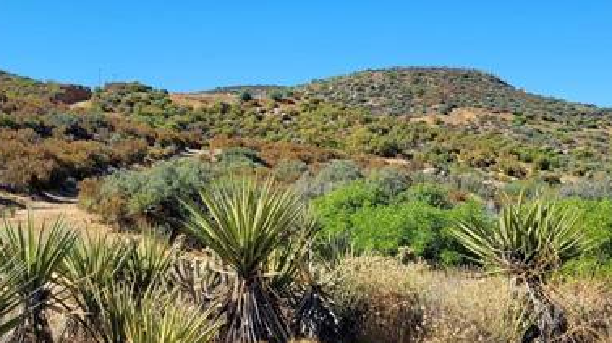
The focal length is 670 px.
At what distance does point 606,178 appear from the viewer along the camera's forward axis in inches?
1135

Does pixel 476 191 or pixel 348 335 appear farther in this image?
pixel 476 191

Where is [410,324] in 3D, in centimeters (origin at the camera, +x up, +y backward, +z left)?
(-164, -731, -112)

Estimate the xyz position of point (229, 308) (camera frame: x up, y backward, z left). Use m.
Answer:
(-1.35, -6.66, 0.76)

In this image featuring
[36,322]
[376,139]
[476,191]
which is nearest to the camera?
[36,322]

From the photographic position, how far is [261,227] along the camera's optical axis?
6.58 meters

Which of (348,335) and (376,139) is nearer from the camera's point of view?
(348,335)

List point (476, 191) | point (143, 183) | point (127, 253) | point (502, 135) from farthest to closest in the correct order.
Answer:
point (502, 135)
point (476, 191)
point (143, 183)
point (127, 253)

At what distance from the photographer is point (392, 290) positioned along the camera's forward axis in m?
7.62

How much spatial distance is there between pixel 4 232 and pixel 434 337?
4276mm

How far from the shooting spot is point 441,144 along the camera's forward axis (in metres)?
38.8

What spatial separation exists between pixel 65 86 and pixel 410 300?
4281 cm

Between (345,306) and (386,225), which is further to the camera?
(386,225)

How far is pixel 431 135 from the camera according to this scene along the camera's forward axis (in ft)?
138

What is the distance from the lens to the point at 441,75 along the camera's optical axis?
7414 cm

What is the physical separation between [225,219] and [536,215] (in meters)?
3.49

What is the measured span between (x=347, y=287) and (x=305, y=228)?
30.3 inches

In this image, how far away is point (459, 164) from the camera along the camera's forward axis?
3397cm

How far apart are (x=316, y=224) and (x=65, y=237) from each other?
3116mm

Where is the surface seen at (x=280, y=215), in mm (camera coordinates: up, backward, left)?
(-445, -6743, 254)

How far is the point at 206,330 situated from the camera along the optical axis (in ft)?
18.3

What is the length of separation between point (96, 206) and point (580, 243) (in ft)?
39.6

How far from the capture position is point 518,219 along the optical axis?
7574 millimetres
